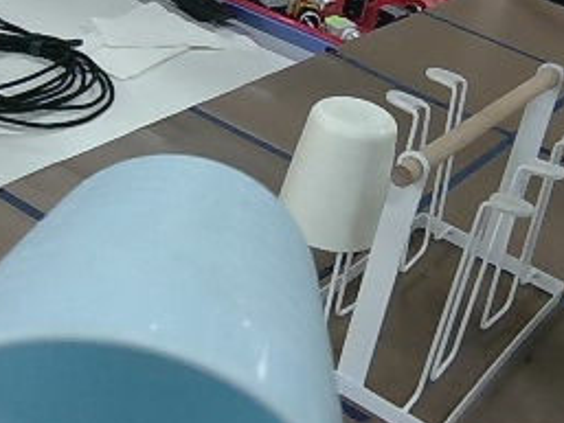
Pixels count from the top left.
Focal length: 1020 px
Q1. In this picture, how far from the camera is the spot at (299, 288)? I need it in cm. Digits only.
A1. 17.7

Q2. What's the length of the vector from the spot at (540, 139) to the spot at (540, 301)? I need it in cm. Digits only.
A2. 13.1

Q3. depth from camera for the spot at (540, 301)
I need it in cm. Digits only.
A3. 80.4

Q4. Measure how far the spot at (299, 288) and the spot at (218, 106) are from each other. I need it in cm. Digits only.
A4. 81.2

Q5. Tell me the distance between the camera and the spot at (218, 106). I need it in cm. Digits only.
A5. 97.8

